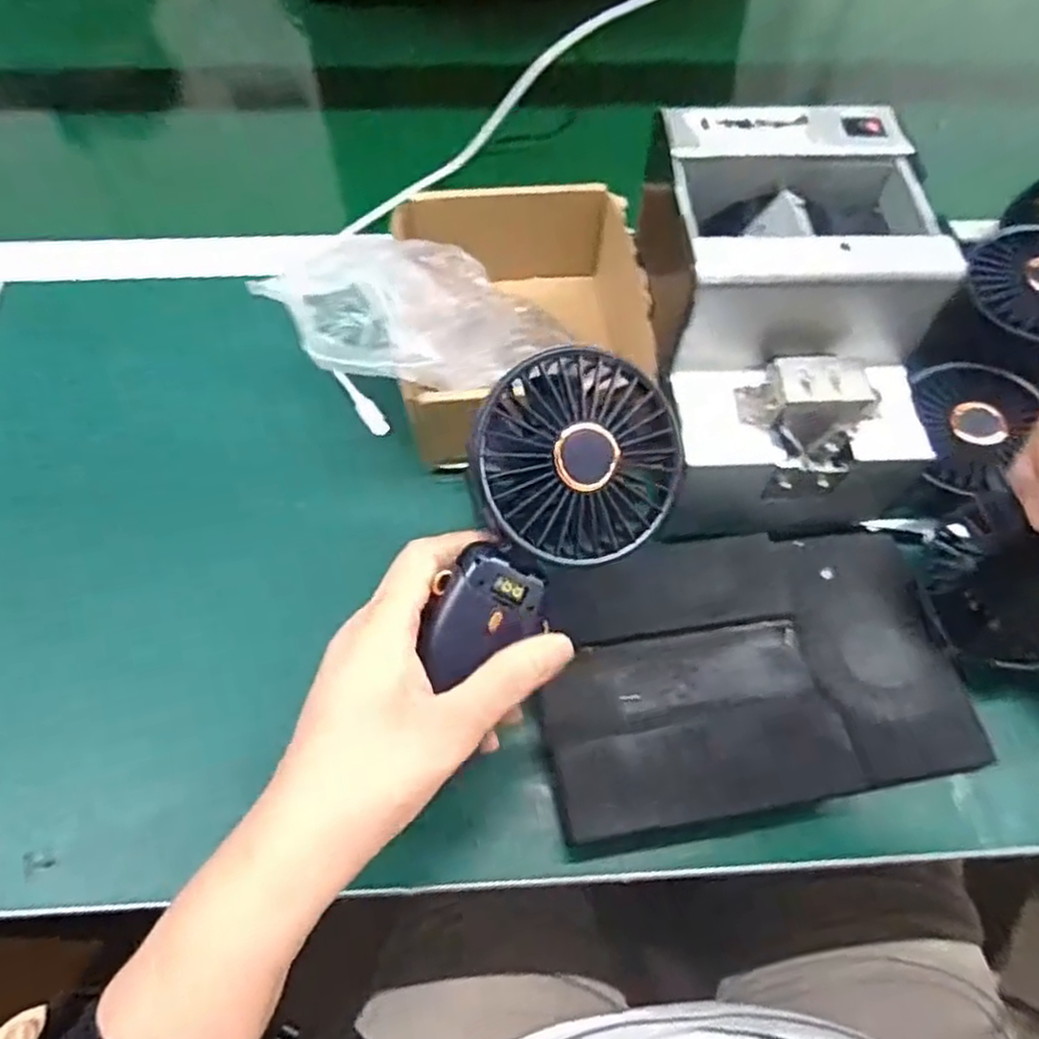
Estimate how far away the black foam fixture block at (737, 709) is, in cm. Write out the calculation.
Edges: (536, 718), (937, 637)
Physical size ≈ 20.5 cm
Apparent size = √((937 - 536)² + (718 - 637)²) = 409 px
Focal length ≈ 750 px
Depth = focal length · physical size / apparent size = 750 · 20.5 / 409 = 37.6 cm
